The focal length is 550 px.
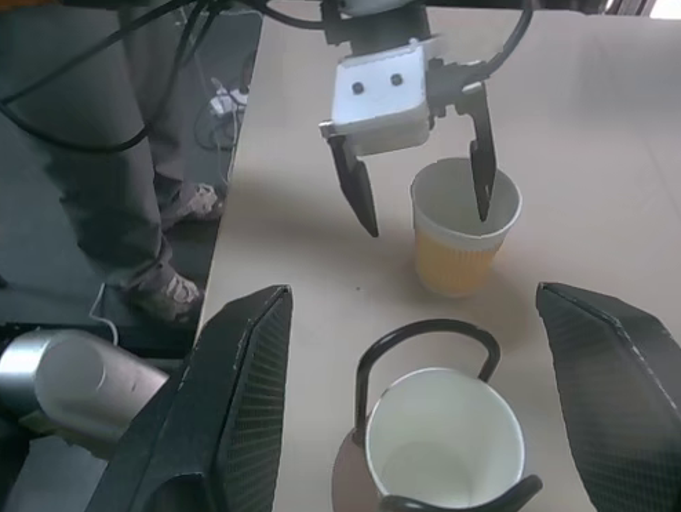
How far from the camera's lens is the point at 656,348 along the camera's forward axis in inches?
2.74

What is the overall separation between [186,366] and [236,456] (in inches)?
0.56

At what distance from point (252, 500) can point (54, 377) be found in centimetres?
41.3

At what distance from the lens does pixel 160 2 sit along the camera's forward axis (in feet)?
1.086

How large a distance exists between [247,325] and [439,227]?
27.1cm

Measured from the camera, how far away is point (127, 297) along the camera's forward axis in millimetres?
1155

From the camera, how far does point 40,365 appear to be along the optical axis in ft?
1.380

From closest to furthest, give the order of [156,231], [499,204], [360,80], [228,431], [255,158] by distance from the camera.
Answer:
[228,431] < [360,80] < [499,204] < [255,158] < [156,231]

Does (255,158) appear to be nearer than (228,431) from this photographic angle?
No

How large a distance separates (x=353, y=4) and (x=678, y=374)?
0.877 feet

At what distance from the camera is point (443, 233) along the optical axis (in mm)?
341

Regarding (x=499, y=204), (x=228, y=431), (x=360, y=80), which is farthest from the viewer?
(x=499, y=204)

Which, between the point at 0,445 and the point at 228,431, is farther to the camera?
the point at 0,445

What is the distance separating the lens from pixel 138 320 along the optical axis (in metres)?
1.176

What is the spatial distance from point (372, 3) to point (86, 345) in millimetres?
347

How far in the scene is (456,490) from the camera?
314 millimetres

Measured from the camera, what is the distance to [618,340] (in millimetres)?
73

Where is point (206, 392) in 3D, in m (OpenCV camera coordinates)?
(-0.017, 0.017, 0.068)

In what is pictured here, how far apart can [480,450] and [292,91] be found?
1.308ft

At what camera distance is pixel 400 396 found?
0.268 m

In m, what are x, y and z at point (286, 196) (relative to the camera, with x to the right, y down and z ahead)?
(-0.046, -0.050, 0.466)

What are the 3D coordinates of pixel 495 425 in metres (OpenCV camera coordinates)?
(0.075, 0.082, 0.262)
